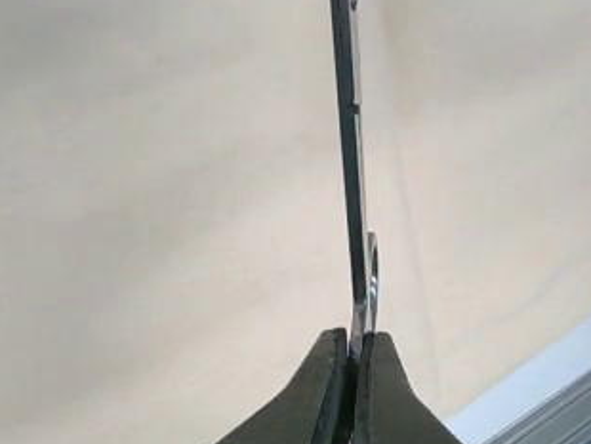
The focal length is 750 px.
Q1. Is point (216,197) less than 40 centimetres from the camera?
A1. Yes.

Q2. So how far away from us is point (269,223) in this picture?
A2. Roughly 30.3 centimetres.

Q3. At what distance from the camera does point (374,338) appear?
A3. Roughly 13.5 centimetres.

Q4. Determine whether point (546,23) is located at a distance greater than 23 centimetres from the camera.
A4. Yes.

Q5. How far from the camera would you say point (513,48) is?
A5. Roughly 34.4 centimetres.

